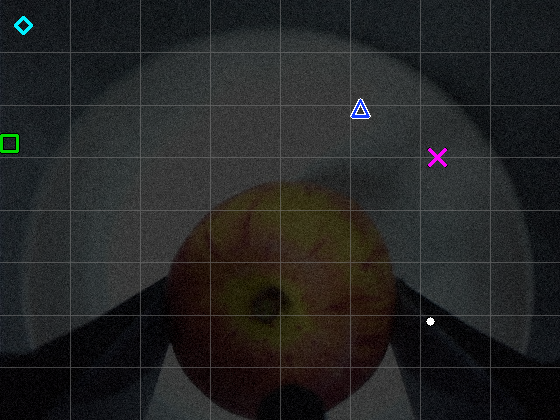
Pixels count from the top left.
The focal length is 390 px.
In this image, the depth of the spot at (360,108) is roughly 17 cm.
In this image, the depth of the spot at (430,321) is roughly 10 cm.
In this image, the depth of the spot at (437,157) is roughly 16 cm.
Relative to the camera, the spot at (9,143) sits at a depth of 20 cm.
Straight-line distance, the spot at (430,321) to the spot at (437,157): 8 cm.
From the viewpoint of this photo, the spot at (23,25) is 20 cm away.
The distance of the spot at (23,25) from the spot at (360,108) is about 17 cm.
